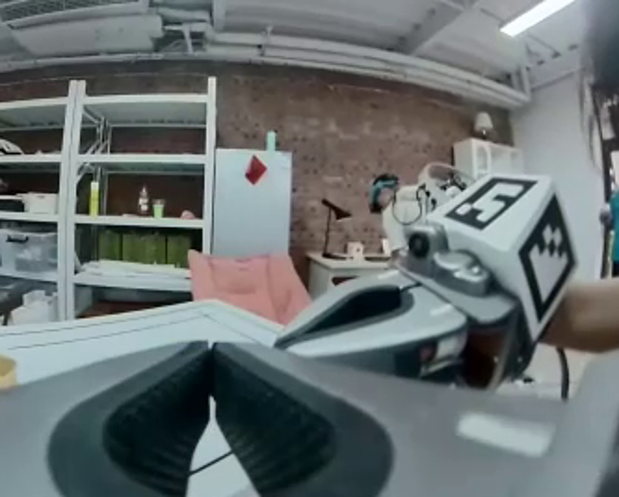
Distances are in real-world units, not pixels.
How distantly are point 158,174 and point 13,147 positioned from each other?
1.315 meters

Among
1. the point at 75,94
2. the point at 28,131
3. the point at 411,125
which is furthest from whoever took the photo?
the point at 411,125

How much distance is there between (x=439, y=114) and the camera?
10.098 ft

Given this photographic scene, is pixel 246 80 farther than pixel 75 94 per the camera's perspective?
Yes

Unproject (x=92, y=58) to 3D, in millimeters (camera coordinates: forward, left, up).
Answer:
(1658, 1882, 1758)

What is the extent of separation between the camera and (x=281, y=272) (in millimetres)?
1737

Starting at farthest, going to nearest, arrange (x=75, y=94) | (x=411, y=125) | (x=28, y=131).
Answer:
(x=411, y=125)
(x=28, y=131)
(x=75, y=94)

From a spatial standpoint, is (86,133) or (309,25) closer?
(86,133)

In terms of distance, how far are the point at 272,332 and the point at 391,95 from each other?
293.2cm

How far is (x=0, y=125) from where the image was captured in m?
1.398

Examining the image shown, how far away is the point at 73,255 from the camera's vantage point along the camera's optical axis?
146.4cm

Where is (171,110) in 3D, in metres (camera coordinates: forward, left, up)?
(1.765, 0.988, 1.047)

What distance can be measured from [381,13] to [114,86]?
8.755 ft

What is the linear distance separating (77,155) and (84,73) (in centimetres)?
124.7

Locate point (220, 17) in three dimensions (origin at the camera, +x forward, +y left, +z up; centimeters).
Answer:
(177.2, 59.9, 190.6)

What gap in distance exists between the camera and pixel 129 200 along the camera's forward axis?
2054mm

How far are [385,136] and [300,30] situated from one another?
139.1 centimetres

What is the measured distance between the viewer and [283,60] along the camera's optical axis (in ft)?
7.392

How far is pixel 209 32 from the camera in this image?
1775 millimetres

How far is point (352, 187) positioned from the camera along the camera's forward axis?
2804mm

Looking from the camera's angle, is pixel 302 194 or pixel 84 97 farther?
pixel 302 194

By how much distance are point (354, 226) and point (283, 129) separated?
3.790 ft

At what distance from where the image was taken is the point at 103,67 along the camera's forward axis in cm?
180.6
